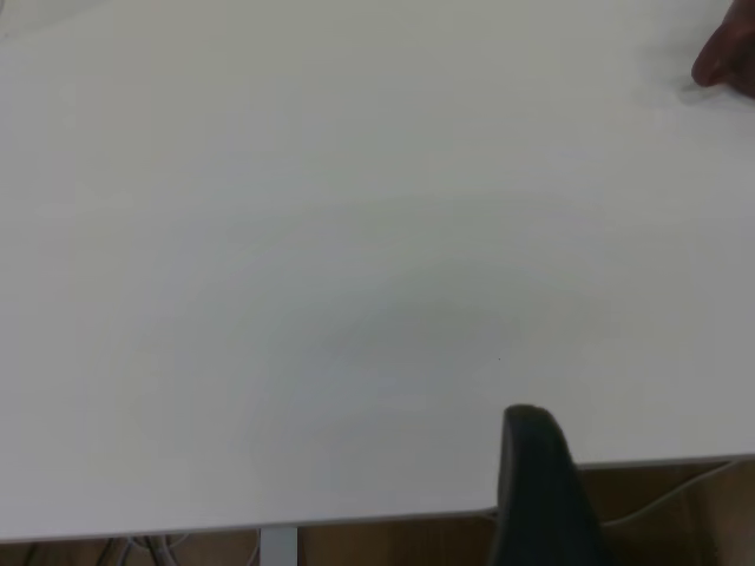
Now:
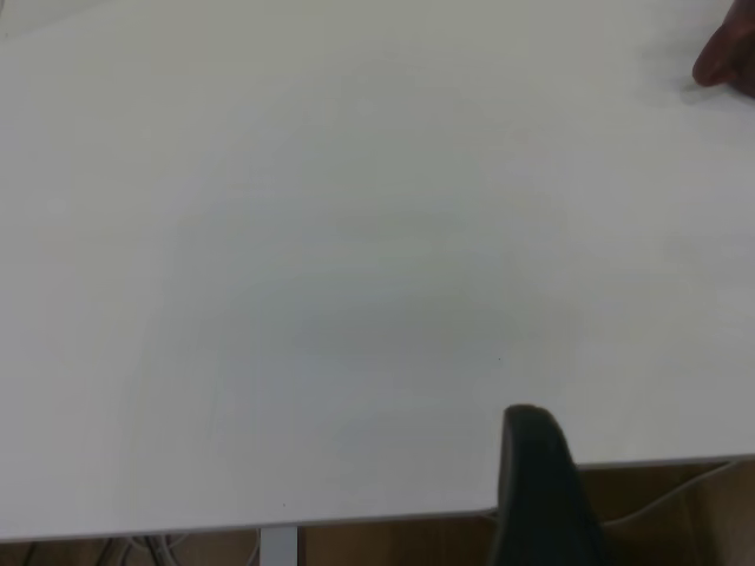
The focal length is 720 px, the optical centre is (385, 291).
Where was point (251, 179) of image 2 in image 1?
[251, 180]
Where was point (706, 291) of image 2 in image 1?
[704, 291]
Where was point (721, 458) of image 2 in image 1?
[720, 457]
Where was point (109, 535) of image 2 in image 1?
[108, 536]
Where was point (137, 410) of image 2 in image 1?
[137, 411]
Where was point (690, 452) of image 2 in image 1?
[689, 452]
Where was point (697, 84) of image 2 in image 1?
[696, 84]
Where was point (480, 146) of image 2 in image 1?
[479, 147]
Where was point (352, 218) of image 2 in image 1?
[351, 219]
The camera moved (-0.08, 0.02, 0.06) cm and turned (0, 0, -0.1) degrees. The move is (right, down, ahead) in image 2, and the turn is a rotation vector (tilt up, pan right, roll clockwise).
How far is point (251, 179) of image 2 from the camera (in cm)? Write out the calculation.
In image 1: (251, 180)
Lens distortion: small
With the camera's turn undone = (251, 180) rotated by (0, 0, 0.1) degrees = (251, 180)
Disparity in y = 180 − 179 = 1 px, too small to triangulate
Depth ≈ 56.3 cm
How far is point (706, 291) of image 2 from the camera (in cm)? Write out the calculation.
In image 1: (704, 291)
Lens distortion: small
With the camera's turn undone = (704, 291) rotated by (0, 0, 0.1) degrees = (704, 292)
Disparity in x = 704 − 706 = -2 px, too small to triangulate
Depth ≈ 49.7 cm
